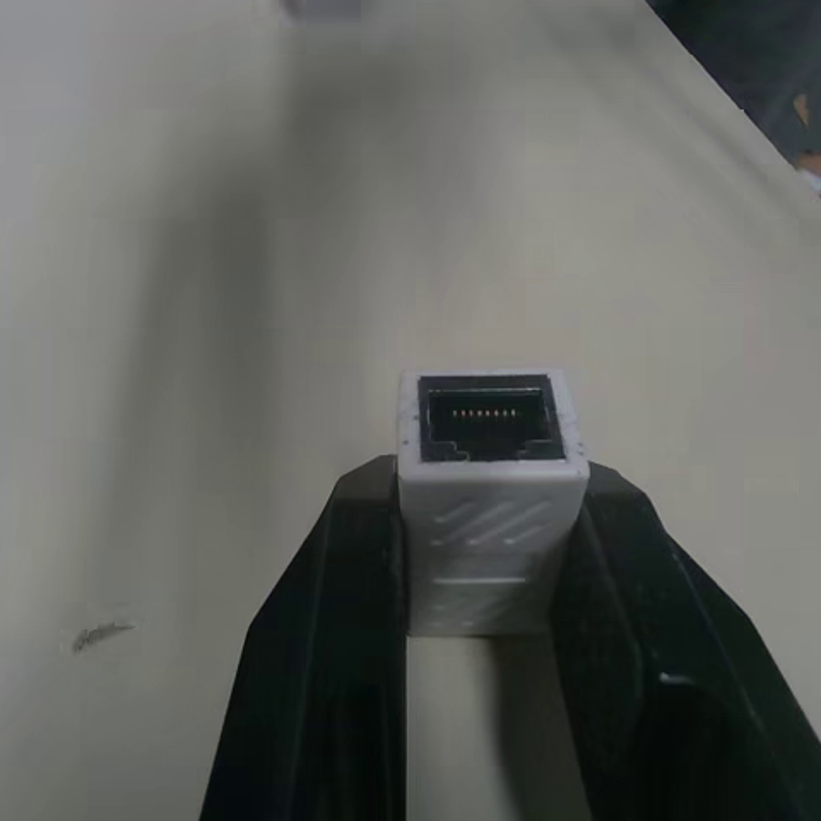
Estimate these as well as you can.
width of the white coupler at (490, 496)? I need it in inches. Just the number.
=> 0.8
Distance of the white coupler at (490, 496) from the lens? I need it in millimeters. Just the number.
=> 73
